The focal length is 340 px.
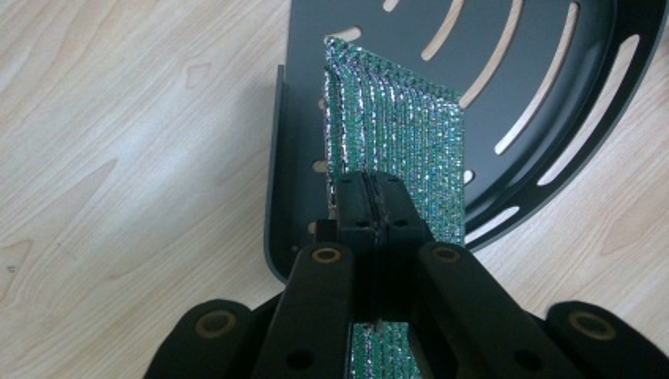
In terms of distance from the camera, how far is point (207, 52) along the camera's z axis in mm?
214

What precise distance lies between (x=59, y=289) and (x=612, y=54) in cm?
39.0

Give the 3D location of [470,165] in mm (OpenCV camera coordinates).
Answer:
(91, -17, 230)

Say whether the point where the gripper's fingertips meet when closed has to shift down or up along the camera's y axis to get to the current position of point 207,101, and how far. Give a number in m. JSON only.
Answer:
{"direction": "up", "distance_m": 0.063}

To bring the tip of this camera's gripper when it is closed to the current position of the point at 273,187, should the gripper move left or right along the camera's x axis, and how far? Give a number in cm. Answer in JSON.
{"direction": "left", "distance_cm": 4.8}

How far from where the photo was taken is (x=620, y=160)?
9.47 inches

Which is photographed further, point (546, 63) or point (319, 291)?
point (546, 63)

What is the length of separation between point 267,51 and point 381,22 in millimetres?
76

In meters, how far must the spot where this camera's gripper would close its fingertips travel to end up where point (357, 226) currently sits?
0.032

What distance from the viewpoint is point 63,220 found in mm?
211

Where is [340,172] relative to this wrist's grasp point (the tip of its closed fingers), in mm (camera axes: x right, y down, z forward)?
(-8, -14, 10)

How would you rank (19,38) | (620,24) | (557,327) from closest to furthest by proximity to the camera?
(557,327) → (19,38) → (620,24)

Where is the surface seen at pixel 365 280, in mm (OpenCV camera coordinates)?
(7, 22, 84)

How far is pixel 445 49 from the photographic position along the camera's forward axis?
8.89 inches

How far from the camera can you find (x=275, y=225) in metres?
0.217

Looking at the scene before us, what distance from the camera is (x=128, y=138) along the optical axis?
21.2 cm

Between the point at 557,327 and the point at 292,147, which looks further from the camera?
the point at 292,147

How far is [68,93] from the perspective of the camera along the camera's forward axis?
0.684 feet

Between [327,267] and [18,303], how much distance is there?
0.809ft

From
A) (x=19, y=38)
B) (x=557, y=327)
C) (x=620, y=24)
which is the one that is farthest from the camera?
(x=620, y=24)

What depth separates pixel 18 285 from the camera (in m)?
0.211

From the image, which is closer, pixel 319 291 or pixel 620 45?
pixel 319 291

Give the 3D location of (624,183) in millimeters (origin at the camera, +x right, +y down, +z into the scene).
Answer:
(206, -4, 242)

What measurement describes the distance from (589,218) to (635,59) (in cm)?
10.5

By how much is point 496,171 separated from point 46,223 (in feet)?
0.953

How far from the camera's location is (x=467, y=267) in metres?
0.070

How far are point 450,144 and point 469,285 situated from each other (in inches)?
4.91
